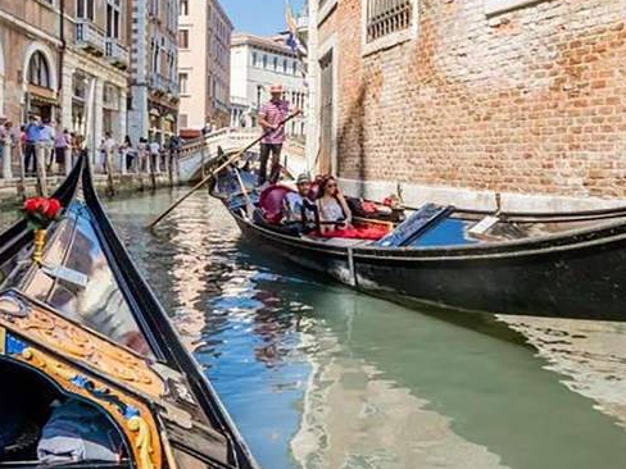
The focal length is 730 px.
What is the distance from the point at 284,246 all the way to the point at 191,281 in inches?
31.8

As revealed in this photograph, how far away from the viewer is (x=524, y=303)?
11.4ft

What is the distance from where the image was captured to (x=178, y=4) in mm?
33164

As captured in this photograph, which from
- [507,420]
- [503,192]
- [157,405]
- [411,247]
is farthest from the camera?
[503,192]

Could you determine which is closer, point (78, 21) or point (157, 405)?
point (157, 405)

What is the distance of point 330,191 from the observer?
20.0ft

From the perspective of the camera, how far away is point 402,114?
7252 mm

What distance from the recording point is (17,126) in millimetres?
14470

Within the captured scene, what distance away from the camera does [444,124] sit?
6.42 m

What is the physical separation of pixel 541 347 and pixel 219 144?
21.9 m

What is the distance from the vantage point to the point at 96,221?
4.17 metres

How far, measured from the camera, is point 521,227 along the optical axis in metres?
4.25

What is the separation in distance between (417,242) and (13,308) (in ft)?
10.9

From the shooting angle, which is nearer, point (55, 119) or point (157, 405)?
point (157, 405)

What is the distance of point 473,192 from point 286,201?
175 cm

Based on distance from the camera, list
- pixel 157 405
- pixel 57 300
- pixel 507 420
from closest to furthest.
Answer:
pixel 157 405
pixel 57 300
pixel 507 420

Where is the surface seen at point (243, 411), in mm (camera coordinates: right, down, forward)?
(-264, 678, 2831)

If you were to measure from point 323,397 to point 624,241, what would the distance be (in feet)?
4.56

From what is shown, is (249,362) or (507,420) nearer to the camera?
(507,420)

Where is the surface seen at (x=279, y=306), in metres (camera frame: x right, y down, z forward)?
(-0.22, 0.47, 4.78)

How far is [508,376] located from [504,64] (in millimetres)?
3149

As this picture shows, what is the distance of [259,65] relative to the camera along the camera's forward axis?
149 ft

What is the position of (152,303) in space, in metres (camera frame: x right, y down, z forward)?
(-0.58, 0.25, 2.70)
